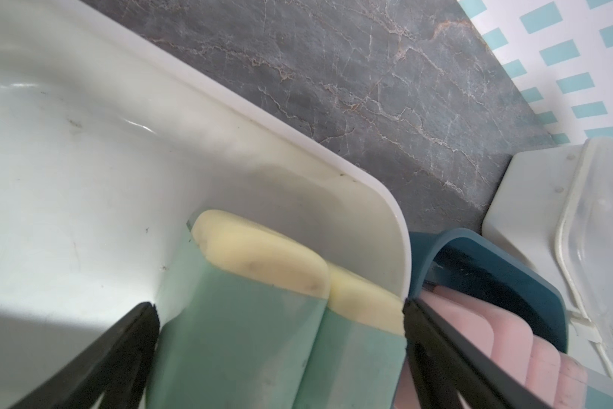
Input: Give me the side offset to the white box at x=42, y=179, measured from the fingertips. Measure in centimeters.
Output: left 11.5 cm
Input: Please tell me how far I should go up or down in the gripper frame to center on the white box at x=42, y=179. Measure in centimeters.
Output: up 3.4 cm
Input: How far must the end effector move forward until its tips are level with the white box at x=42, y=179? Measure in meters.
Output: around 0.045 m
